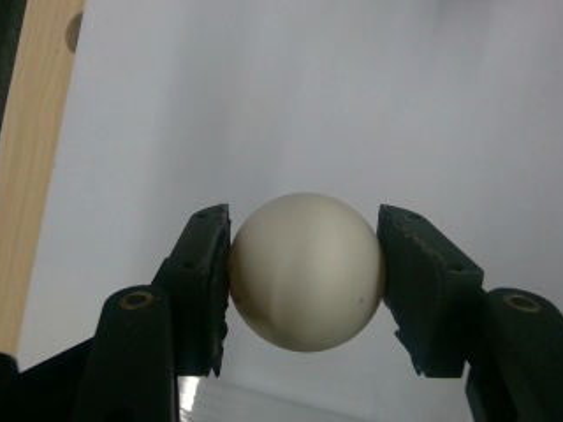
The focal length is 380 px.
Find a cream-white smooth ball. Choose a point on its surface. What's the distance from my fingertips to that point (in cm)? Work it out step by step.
Where the fingertips would meet: at (303, 236), depth ≈ 11.4 cm
Cream-white smooth ball: at (307, 271), depth ≈ 7.5 cm
Forward = object depth - fingertip depth = 7.5 - 11.4 = -3.9 cm
Right of the fingertips ≈ -0.3 cm
Down from the fingertips ≈ 0.4 cm
Total distance = √(forward² + right² + down²) = √((-3.9)² + (-0.3)² + 0.4²) = 3.9 cm
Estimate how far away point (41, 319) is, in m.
0.390
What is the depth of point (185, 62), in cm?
37.0
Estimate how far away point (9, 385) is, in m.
0.051
